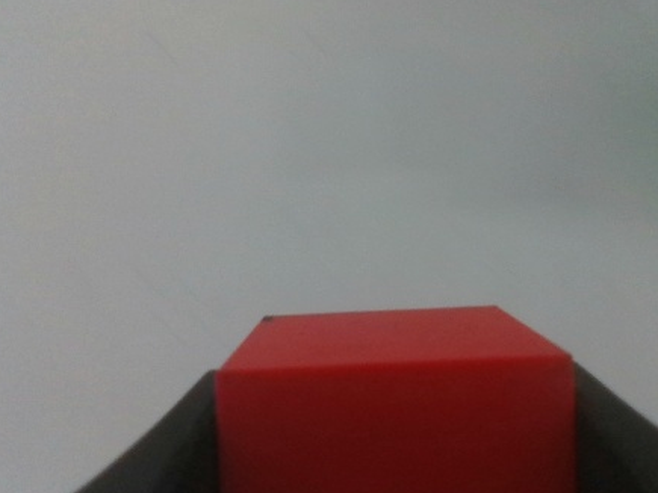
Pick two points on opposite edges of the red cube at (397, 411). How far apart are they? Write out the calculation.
Actual size: about 5.3 cm
Opposite edges: (217, 411), (574, 411)
Apparent size = 574 - 217 = 357 px
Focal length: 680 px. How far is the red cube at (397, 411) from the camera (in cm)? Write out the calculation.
Distance = focal length * actual size / apparent size = 680 * 5.3 / 357 = 10.1 cm
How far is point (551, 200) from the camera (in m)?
0.264
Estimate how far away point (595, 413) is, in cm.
9.6
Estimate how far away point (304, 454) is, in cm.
10.0
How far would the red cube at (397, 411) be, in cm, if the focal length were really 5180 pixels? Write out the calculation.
Distance = focal length * actual size / apparent size = 5180 * 5.3 / 357 = 76.9 cm
